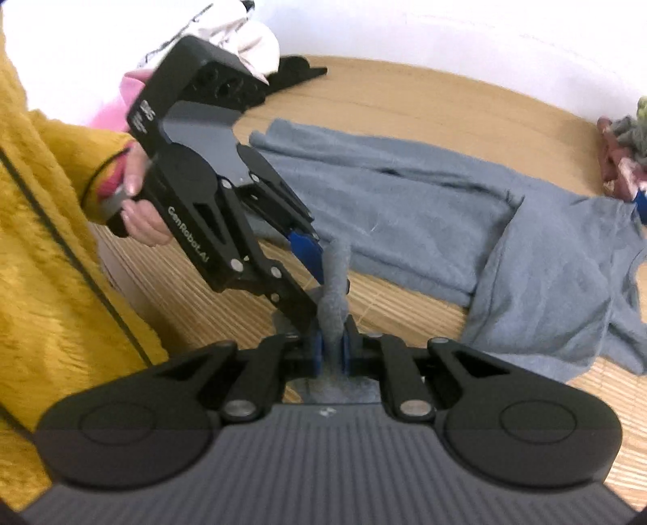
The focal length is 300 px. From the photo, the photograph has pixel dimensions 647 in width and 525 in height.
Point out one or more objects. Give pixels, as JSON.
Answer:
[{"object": "grey-blue sweater", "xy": [425, 210]}]

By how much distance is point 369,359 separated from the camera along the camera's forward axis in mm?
96

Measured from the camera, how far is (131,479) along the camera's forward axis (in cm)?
3.6

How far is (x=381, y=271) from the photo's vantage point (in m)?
0.28

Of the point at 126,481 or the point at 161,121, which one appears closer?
the point at 126,481

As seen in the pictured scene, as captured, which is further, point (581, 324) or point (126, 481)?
point (581, 324)

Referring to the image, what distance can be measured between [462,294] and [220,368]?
233mm

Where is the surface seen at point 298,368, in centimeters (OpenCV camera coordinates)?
(-1.0, 3.2, 9.5)

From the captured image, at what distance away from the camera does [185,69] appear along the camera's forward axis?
0.14 meters

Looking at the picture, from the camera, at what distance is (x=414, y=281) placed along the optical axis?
0.884 ft

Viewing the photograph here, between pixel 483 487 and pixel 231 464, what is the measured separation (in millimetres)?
46

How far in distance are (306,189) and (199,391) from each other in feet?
1.04

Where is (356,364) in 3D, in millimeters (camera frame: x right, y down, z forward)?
(9, 31, 97)

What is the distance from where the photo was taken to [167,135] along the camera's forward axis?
152 mm

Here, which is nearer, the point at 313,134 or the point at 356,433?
the point at 356,433

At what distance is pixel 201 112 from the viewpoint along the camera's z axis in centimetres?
17.0

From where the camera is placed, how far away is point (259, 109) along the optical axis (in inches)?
26.53

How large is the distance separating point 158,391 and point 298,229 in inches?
6.39
